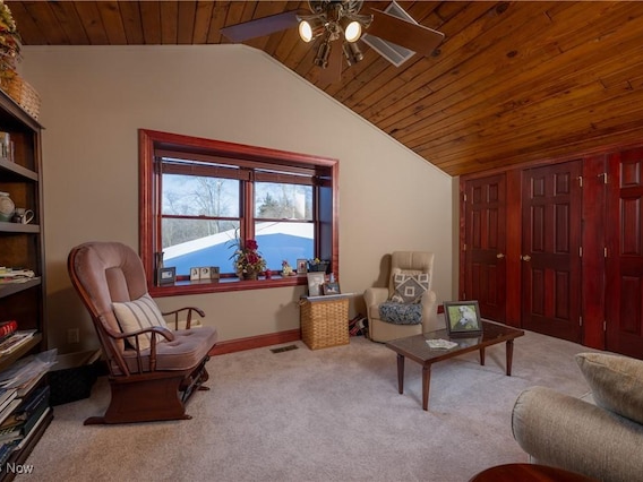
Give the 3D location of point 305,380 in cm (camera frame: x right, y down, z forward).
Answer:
(-13, 114, 253)

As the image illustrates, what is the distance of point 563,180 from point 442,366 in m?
2.48

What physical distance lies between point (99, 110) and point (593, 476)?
3718mm

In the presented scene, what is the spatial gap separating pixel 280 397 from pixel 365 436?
73 centimetres

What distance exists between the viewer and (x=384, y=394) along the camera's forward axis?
2268 millimetres

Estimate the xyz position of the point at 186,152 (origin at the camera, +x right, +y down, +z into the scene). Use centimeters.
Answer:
(-136, -90, 317)

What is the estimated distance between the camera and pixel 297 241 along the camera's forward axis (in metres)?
3.87

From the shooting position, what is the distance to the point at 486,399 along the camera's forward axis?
2157mm

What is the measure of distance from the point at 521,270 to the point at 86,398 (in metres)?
4.50

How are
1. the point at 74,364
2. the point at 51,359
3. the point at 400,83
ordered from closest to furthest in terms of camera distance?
the point at 51,359 < the point at 74,364 < the point at 400,83

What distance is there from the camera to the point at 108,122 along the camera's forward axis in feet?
8.95

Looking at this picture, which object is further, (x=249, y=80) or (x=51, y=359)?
(x=249, y=80)

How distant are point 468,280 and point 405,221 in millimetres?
1308

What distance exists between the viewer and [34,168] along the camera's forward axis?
2118 mm

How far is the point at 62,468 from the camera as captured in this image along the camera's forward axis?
5.31 feet

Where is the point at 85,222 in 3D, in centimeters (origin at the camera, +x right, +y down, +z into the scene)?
(-197, -16, 267)

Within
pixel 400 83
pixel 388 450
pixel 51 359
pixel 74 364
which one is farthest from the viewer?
pixel 400 83

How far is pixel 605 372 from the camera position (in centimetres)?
90

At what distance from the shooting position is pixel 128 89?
280 cm

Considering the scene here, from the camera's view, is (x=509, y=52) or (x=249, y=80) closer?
(x=509, y=52)

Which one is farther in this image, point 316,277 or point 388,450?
point 316,277

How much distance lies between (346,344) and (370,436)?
61.0 inches

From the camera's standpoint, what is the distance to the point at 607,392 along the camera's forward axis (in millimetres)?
915
